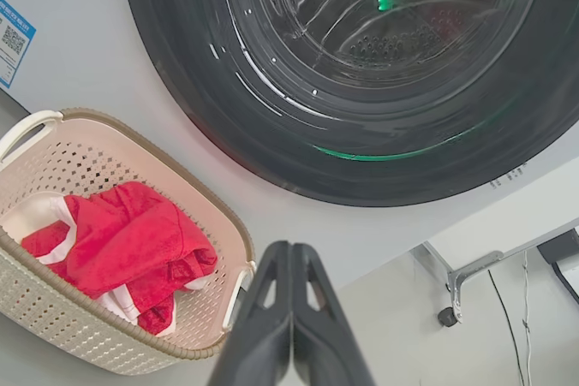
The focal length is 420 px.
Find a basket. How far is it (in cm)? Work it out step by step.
Position in the image: (86, 153)
Endpoints: (47, 341), (167, 156)
Apparent span = √((167 - 47)² + (341 - 156)²) = 221 px
Real span ≈ 23.0 cm
Depth = focal length × real span / apparent span = 420 × 23.0 / 221 = 43.7 cm
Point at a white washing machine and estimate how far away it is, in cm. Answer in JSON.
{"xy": [390, 50], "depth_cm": 43.5}
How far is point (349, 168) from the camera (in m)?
0.451
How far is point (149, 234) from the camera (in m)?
0.439
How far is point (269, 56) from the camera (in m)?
0.436
